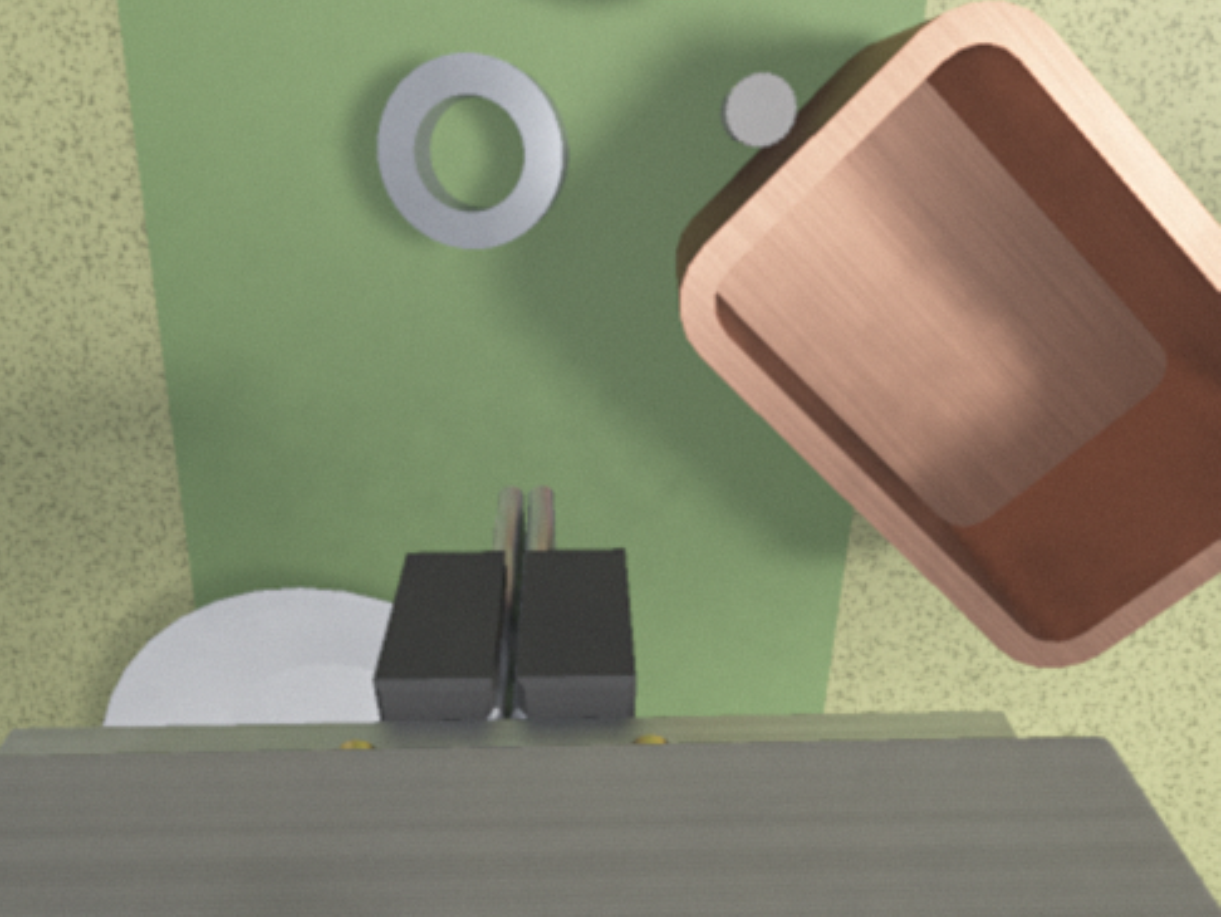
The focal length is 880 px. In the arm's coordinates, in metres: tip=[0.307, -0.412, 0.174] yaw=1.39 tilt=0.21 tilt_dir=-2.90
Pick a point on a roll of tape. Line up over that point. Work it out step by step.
Roll of tape: pixel (415, 162)
Going straight down, the gripper lands at: (588, 354)
Gap right in the picture ≈ -0.047 m
Gap up in the picture ≈ 0.062 m
Picture right, in the arm's axes = (cos(yaw), sin(yaw)) = (cos(1.39), sin(1.39)) = (0.180, 0.984)
Picture up, in the arm's axes = (-sin(yaw), cos(yaw)) = (-0.984, 0.180)
Move = gap right × picture right + gap up × picture up = -0.047 × (0.180, 0.984) + 0.062 × (-0.984, 0.180) = (-0.069, -0.035) m
Goal = tip + move = (0.307, -0.412) + (-0.069, -0.035) = (0.238, -0.447) m
Distance to move = √((-0.069)² + (-0.035)²) = 0.077 m
Already lined up (within 0.02 m)? 0.077 ≥ 0.02, so no
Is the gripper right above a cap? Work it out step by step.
Cap: pixel (759, 109)
Going straight down, the gripper lands at: (588, 354)
Gap right in the picture ≈ 0.050 m
Gap up in the picture ≈ 0.073 m
Picture right, in the arm's axes = (cos(yaw), sin(yaw)) = (cos(1.39), sin(1.39)) = (0.180, 0.984)
Picture up, in the arm's axes = (-sin(yaw), cos(yaw)) = (-0.984, 0.180)
Move = gap right × picture right + gap up × picture up = 0.050 × (0.180, 0.984) + 0.073 × (-0.984, 0.180) = (-0.063, 0.062) m
Goal = tip + move = (0.307, -0.412) + (-0.063, 0.062) = (0.244, -0.350) m
Distance to move = √((-0.063)² + 0.062²) = 0.088 m
Lined up (within 0.02 m)? 0.088 ≥ 0.02, so no
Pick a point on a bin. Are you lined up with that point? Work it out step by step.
Bin: pixel (983, 327)
Going straight down, the gripper lands at: (588, 354)
Gap right in the picture ≈ 0.121 m
Gap up in the picture ≈ 0.009 m
Picture right, in the arm's axes = (cos(yaw), sin(yaw)) = (cos(1.39), sin(1.39)) = (0.180, 0.984)
Picture up, in the arm's axes = (-sin(yaw), cos(yaw)) = (-0.984, 0.180)
Move = gap right × picture right + gap up × picture up = 0.121 × (0.180, 0.984) + 0.009 × (-0.984, 0.180) = (0.013, 0.121) m
Goal = tip + move = (0.307, -0.412) + (0.013, 0.121) = (0.320, -0.291) m
Distance to move = √(0.013² + 0.121²) = 0.122 m
Lined up (within 0.02 m)? 0.122 ≥ 0.02, so no
